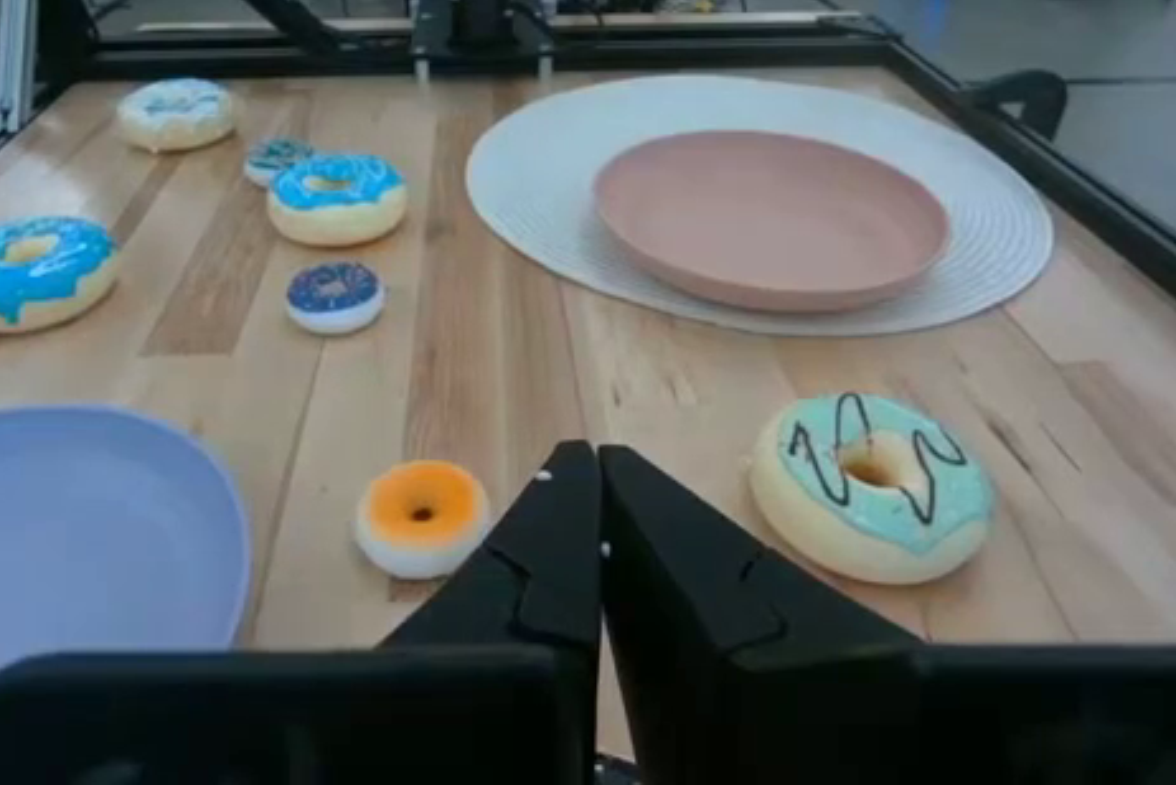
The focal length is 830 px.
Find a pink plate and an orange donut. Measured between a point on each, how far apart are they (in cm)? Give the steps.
Pink plate: pixel (770, 222), depth ≈ 48.2 cm
Orange donut: pixel (425, 506), depth ≈ 30.2 cm
Gap in the image plane ≈ 22.3 cm
Depth gap = 48.2 − 30.2 = 18.0 cm
Distance = √(gap in the image plane² + depth gap²) = √(22.3² + 18.0²) = 28.7 cm
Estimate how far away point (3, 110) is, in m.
0.631
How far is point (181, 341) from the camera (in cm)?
40.8
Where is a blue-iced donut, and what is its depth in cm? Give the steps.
Pixel: (336, 290)
Edge pixels: (288, 298), (384, 298)
Apparent size = 384 − 288 = 96 px
Physical size ≈ 4.8 cm
Depth = focal length × physical size / apparent size = 830 × 4.8 / 96 = 41.5 cm
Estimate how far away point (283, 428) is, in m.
0.356
